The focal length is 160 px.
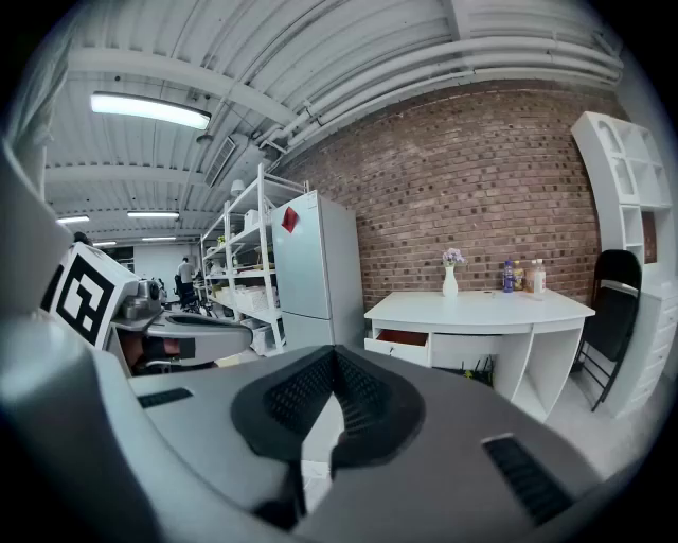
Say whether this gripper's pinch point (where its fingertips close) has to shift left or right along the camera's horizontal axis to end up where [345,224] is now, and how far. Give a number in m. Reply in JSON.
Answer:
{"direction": "right", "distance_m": 0.086}

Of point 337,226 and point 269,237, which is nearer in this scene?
point 337,226

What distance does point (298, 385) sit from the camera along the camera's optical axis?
68mm

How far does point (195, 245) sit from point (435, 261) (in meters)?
8.147

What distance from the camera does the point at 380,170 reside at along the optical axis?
132.7 centimetres

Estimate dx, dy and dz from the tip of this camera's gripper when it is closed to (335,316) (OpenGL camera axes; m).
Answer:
(0.000, -0.277, -0.976)

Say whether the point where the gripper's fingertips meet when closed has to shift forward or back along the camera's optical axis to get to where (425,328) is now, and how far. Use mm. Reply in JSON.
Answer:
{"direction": "forward", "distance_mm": 600}

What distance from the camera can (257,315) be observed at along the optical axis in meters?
1.451

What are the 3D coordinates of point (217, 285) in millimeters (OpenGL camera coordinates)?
(-2255, -319, -2627)

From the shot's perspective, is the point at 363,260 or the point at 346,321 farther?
the point at 363,260

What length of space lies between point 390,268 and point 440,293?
45.9cm

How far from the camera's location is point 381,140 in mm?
1279

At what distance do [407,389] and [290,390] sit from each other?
5.1 cm

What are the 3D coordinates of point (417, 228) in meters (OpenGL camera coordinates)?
(0.662, 0.329, -1.194)

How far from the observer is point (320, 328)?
3.474ft

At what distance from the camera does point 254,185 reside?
136.2 cm

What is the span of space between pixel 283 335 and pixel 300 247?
2.873 ft

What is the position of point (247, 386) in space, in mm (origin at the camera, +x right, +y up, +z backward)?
(-36, -47, -51)

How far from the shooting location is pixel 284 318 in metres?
1.295

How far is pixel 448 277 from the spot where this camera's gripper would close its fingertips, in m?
1.132

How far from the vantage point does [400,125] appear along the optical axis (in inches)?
45.22

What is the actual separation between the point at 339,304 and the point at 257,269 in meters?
0.924

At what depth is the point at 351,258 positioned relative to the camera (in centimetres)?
132.2

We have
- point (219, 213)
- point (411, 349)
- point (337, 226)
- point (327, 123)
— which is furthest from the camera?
point (219, 213)

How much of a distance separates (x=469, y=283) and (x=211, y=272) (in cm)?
400.6

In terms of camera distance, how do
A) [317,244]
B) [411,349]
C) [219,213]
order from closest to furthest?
1. [411,349]
2. [317,244]
3. [219,213]

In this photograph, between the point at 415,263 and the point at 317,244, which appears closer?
the point at 317,244
